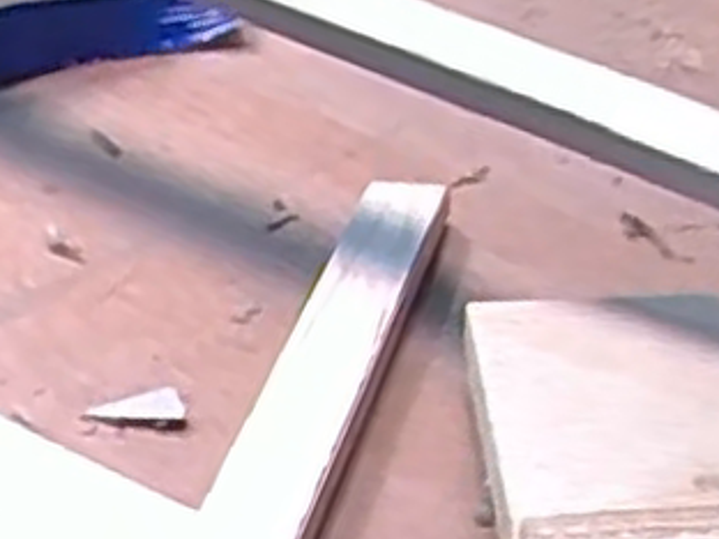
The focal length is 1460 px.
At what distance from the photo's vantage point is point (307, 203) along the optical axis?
0.369 meters

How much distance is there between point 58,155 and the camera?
0.396 metres

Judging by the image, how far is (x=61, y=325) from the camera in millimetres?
334

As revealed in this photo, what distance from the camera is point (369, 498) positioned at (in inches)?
11.06

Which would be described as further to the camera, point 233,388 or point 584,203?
point 584,203

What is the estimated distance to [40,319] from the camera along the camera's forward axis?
1.105 feet

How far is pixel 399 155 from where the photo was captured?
0.389 metres

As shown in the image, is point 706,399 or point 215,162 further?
point 215,162

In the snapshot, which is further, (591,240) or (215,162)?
(215,162)

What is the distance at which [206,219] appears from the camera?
0.366m

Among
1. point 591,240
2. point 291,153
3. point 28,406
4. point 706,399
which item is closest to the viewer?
point 706,399

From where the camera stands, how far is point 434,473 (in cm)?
28.7

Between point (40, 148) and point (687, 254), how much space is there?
17.4cm

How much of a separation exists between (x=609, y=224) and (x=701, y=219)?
22 millimetres

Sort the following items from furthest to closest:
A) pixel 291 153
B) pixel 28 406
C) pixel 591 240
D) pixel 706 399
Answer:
1. pixel 291 153
2. pixel 591 240
3. pixel 28 406
4. pixel 706 399

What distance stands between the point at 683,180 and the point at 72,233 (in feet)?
0.511

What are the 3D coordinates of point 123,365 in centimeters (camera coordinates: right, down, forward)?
(-5.1, 2.1, 32.0)

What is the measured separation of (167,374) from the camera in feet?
1.036

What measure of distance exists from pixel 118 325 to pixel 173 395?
1.21 inches

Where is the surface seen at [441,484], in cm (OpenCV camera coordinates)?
(1.6, 4.2, 28.4)

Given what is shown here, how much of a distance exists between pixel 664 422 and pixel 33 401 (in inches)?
5.25

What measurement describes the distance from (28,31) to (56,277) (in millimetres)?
112

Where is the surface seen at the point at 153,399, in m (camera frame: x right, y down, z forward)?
(-0.043, 0.027, 0.309)
